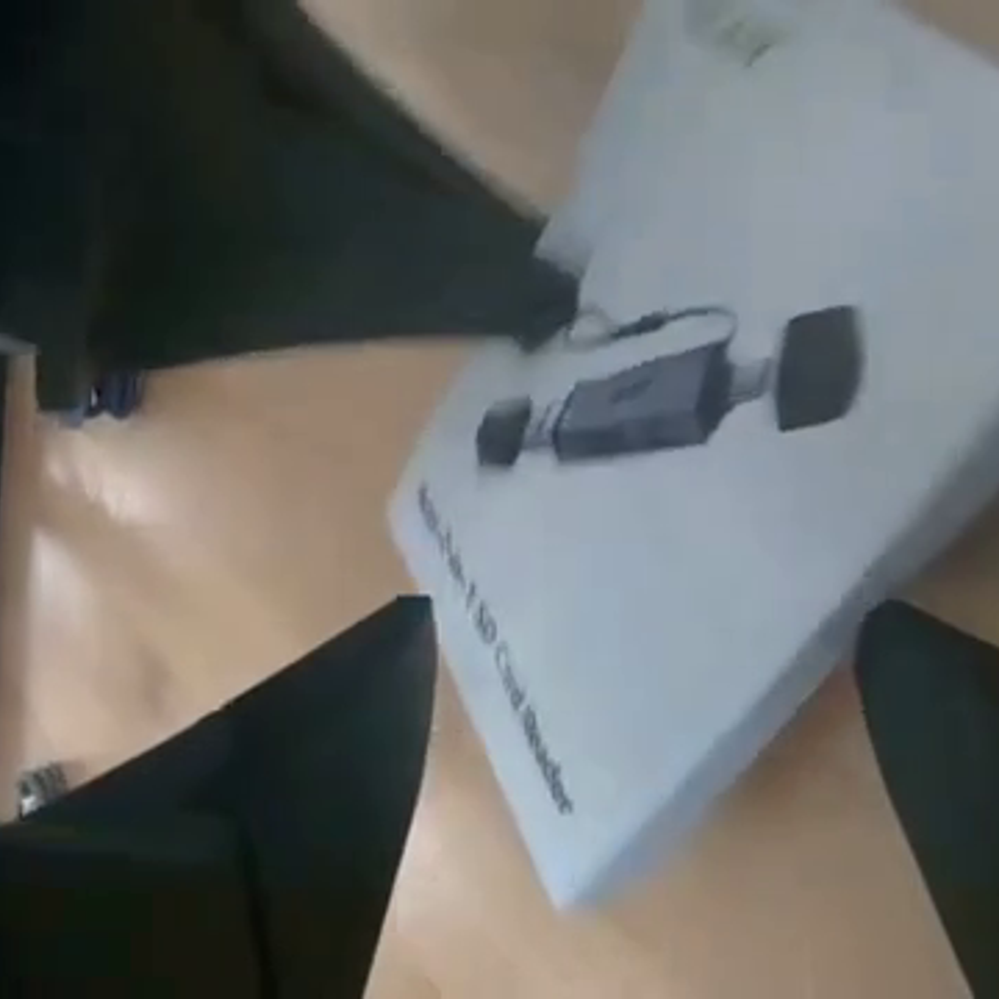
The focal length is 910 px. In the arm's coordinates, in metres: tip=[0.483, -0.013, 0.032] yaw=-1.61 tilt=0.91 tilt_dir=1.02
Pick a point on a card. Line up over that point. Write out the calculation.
Card: at (800, 475)
Spot straight below the gripper: (742, 644)
Error right in the picture ≈ 0.007 m
Error up in the picture ≈ 0.022 m
Picture right, in the arm's axes = (cos(yaw), sin(yaw)) = (cos(-1.61), sin(-1.61)) = (-0.039, -0.999)
Picture up, in the arm's axes = (-sin(yaw), cos(yaw)) = (0.999, -0.039)
Move = error right × picture right + error up × picture up = 0.007 × (-0.039, -0.999) + 0.022 × (0.999, -0.039) = (0.022, -0.008) m
New position = tip + move = (0.483, -0.013) + (0.022, -0.008) = (0.505, -0.021) m
Distance to move = √(0.022² + (-0.008)²) = 0.023 m
Lined up to begin with (within 0.02 m)? 0.023 ≥ 0.02, so no
